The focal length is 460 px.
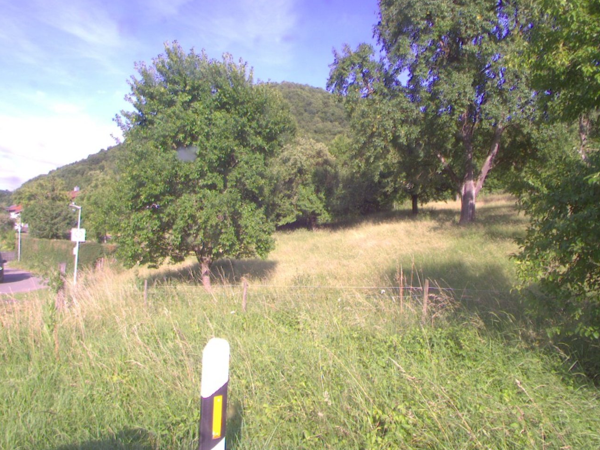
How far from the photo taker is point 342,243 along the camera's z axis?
27841 millimetres

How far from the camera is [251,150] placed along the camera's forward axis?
14.8m

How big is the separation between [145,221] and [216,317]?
6.50 m

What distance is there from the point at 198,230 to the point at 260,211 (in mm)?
2380

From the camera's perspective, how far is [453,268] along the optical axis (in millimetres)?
14588

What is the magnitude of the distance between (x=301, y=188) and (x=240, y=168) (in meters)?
22.8

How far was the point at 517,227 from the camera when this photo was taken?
2174 centimetres

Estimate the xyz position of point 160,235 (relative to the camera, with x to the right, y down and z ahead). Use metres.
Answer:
(-4.95, 0.37, 16.25)

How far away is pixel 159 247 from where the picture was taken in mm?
15340

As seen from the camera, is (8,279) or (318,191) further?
(318,191)

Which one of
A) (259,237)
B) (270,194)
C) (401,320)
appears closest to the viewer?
(401,320)

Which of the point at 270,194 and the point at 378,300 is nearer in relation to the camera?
the point at 378,300

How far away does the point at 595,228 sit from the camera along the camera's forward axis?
14.1 feet

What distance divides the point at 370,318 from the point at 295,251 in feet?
72.1

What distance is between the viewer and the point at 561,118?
18.0 ft

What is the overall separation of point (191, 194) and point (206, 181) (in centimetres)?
72

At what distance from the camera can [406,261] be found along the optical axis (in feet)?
58.1

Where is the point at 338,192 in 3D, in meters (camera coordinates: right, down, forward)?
(3.00, -2.40, 36.18)

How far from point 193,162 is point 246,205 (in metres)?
2.13

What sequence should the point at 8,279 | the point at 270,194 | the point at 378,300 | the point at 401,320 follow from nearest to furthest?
the point at 401,320 → the point at 378,300 → the point at 270,194 → the point at 8,279

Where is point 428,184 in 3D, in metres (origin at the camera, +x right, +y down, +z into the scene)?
(8.58, -2.59, 30.86)

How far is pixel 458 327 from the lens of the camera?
6.19 m
